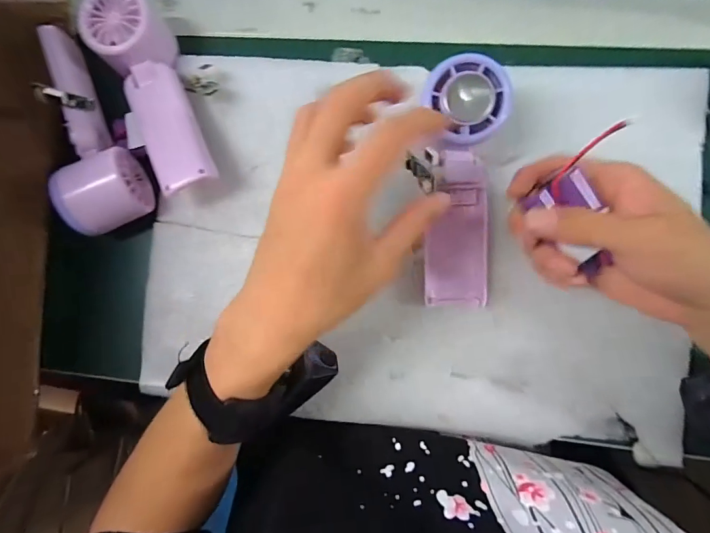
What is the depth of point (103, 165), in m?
0.285
